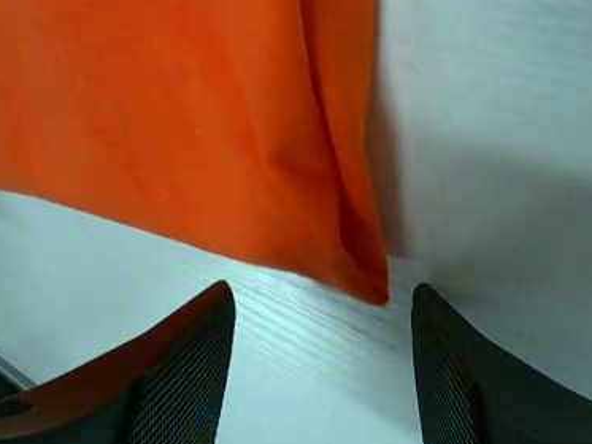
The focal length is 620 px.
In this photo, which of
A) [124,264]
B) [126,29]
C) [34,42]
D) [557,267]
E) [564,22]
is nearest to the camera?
[564,22]

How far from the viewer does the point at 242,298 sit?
199 mm

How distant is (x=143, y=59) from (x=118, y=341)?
17.3 cm

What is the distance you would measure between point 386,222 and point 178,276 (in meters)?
0.10

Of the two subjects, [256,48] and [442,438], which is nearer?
[442,438]

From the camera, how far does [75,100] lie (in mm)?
173

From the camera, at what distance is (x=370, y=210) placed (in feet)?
0.44

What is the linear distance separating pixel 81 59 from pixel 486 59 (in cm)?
10.6

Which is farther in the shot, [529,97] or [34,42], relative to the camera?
[34,42]

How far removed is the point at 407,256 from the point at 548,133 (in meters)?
0.05

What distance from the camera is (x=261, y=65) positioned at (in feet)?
0.41

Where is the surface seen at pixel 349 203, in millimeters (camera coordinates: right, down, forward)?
(12, -4, 135)

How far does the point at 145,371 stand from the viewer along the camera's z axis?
91 millimetres

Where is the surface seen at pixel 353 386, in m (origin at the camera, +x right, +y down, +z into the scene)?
(0.017, 0.049, 0.184)

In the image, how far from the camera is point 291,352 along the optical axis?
0.645ft

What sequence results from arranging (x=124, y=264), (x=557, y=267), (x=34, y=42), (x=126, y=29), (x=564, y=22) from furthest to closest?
(x=124, y=264)
(x=34, y=42)
(x=126, y=29)
(x=557, y=267)
(x=564, y=22)

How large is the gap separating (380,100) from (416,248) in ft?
0.12

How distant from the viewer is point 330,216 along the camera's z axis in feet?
0.45

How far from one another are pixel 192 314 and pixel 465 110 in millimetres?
64

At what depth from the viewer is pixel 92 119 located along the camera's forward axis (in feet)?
0.56

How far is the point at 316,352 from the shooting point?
188mm

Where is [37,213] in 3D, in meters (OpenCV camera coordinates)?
(-0.109, -0.004, 0.273)
